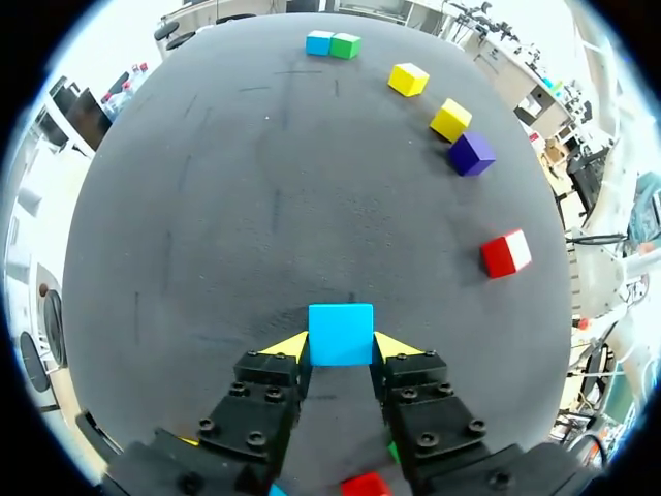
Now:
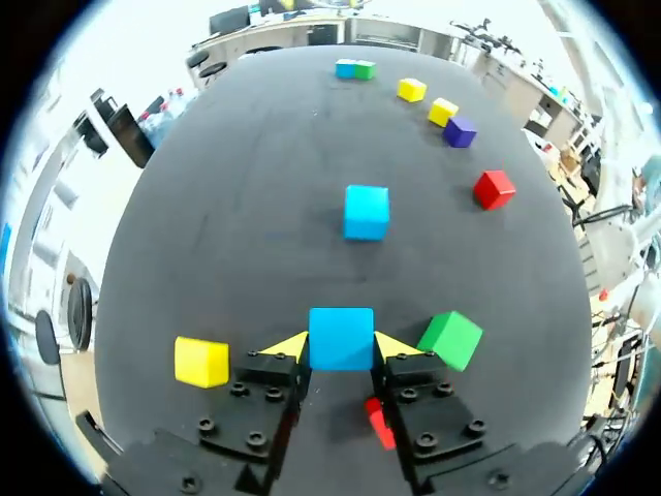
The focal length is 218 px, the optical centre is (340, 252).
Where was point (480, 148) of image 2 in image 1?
[492, 175]
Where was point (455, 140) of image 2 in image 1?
[468, 168]
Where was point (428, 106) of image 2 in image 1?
[430, 108]
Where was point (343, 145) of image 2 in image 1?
[304, 177]
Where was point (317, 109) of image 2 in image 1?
[272, 106]
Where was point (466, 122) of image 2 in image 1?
[483, 143]
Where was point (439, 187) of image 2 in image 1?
[440, 252]
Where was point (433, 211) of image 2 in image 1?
[428, 295]
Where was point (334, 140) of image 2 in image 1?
[291, 166]
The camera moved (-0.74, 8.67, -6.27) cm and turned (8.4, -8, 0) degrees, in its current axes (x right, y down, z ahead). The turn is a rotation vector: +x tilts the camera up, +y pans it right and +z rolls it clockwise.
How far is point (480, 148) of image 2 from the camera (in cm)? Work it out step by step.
In image 1: (492, 175)
Lens distortion: too large to triangulate
Depth ≈ 23.2 cm
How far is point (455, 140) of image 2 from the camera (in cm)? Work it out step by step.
In image 1: (468, 168)
Lens distortion: too large to triangulate
Depth ≈ 21.6 cm
